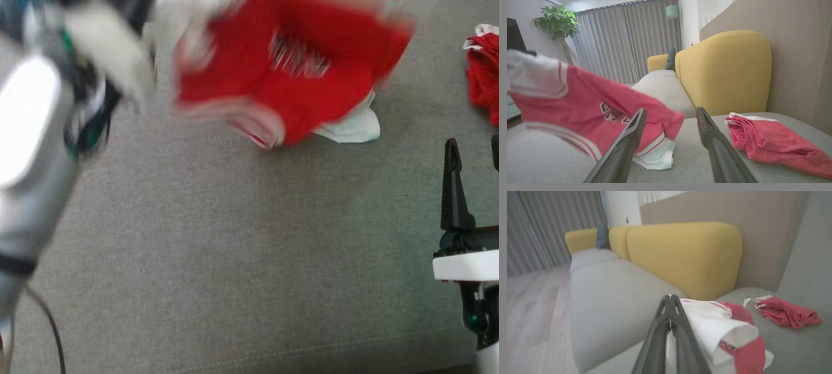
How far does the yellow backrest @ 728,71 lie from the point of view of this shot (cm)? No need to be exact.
52 centimeters
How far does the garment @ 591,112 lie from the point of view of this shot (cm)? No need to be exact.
26 centimeters
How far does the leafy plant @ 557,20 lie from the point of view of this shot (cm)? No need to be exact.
260 centimeters
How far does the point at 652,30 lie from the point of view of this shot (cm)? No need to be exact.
341 centimeters
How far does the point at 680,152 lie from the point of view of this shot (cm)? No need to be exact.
29 centimeters
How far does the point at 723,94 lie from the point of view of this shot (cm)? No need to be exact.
55 centimeters
